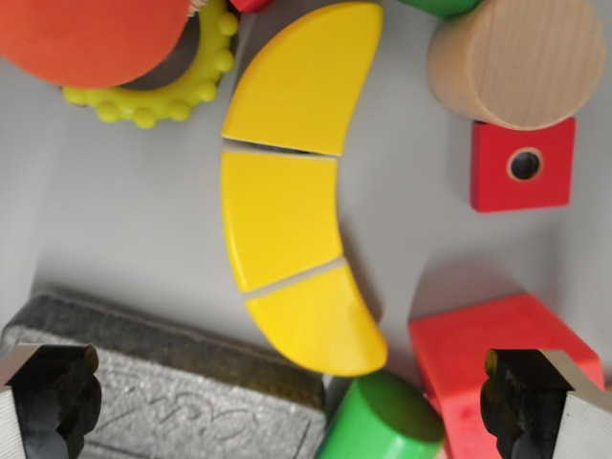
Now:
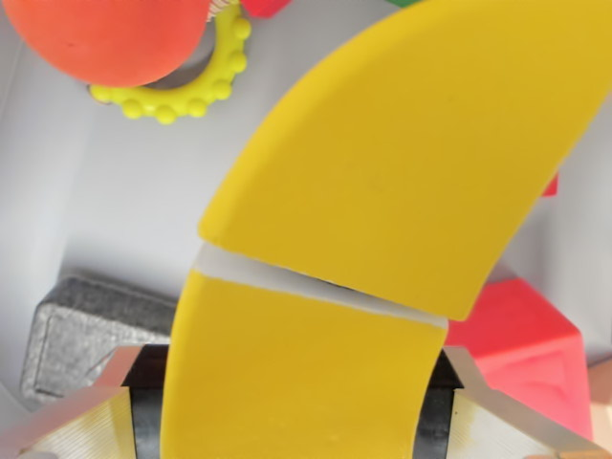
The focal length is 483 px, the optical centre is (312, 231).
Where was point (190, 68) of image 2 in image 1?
[172, 67]
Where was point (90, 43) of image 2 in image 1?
[53, 35]
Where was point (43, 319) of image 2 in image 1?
[10, 343]
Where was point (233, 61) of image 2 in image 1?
[219, 59]
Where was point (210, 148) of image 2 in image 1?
[195, 155]
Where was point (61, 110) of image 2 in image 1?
[31, 113]
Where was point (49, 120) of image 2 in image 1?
[17, 124]
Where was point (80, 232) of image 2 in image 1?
[53, 246]
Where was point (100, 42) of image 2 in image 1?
[65, 34]
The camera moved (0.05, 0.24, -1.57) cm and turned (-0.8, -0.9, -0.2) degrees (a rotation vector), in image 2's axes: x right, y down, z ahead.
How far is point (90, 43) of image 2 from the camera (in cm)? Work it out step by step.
Match in image 1: (53, 35)
Lens distortion: small
With the camera's turn undone = (53, 35) rotated by (0.8, 0.9, 0.2) degrees = (62, 28)
Shift in x = 62 - 90 = -28 px
Pixels from centre = 62 - 312 = -250 px
Depth = (focal length * move right - pixels from centre * move ahead) / shift = (483 * 0.05 - (-250) * (-1.57)) / (-28) = (24.15 - 392.5) / (-28) = -368.35 / (-28) = 13.2 cm
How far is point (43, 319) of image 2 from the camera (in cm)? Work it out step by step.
Match in image 1: (10, 343)
Lens distortion: small
With the camera's turn undone = (10, 343) rotated by (0.8, 0.9, 0.2) degrees = (21, 334)
Shift in x = 21 - 43 = -22 px
Pixels from centre = 21 - 312 = -291 px
Depth = (focal length * move right - pixels from centre * move ahead) / shift = (483 * 0.05 - (-291) * (-1.57)) / (-22) = (24.15 - 456.87) / (-22) = -432.72 / (-22) = 19.7 cm
